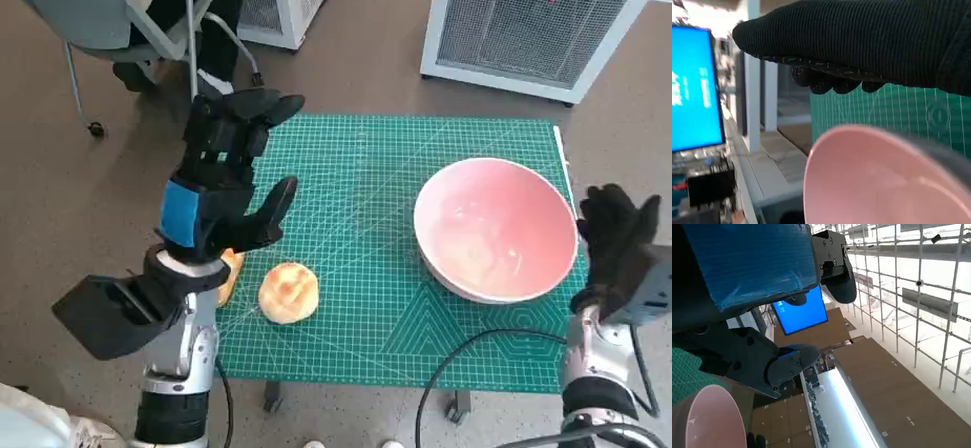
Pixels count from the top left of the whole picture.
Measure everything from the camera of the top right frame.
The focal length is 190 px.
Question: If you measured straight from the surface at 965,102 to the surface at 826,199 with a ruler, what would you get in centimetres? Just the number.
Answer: 14.9

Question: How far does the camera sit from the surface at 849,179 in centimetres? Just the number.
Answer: 15.5

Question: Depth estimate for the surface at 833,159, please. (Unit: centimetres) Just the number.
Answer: 14.6

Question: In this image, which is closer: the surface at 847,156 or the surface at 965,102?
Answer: surface at 847,156

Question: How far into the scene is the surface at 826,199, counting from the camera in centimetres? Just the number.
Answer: 16.1

